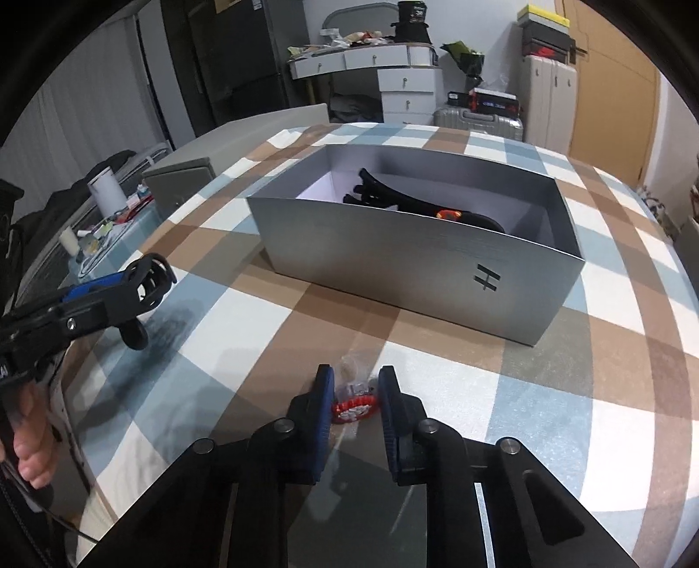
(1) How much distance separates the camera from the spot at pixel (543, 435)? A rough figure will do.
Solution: 96 mm
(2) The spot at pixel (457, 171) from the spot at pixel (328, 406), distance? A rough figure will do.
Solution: 172 mm
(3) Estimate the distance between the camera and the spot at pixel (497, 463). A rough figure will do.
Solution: 60 mm
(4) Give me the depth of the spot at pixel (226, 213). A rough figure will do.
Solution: 276 mm
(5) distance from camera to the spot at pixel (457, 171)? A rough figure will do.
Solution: 167 mm
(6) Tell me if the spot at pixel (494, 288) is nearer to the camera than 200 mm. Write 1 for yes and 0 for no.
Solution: 1
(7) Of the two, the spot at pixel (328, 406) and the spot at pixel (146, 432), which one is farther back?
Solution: the spot at pixel (146, 432)
